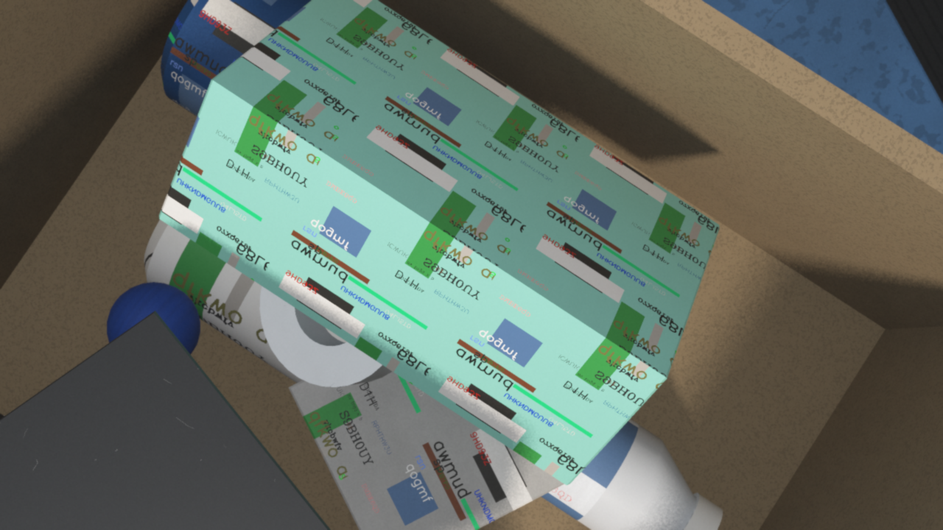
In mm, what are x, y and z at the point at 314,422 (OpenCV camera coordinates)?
(-64, 64, 473)

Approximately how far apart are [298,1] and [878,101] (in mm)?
295

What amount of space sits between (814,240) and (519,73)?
15.6 centimetres

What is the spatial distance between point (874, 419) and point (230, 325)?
0.952 feet

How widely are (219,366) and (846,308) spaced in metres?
0.313

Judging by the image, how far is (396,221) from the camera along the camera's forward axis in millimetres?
367

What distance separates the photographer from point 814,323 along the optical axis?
0.580 meters

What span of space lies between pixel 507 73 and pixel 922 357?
23.1 centimetres

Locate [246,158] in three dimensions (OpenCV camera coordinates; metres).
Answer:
(-0.072, -0.034, 0.375)

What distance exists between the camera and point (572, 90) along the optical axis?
20.56 inches

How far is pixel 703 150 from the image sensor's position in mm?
483

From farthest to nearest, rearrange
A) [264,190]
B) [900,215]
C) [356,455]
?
[356,455]
[900,215]
[264,190]

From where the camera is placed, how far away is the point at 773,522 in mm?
560

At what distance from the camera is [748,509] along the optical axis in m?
0.573

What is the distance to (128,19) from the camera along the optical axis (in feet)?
1.733

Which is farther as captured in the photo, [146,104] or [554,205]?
[146,104]

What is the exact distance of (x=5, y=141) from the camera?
0.490 m

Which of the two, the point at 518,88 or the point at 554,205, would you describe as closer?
the point at 554,205

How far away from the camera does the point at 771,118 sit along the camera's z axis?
39.7cm

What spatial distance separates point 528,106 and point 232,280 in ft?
0.529

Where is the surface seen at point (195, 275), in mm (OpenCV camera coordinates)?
(-121, 5, 513)

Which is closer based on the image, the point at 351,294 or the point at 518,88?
the point at 351,294

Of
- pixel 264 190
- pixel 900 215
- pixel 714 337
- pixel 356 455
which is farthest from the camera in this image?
pixel 714 337
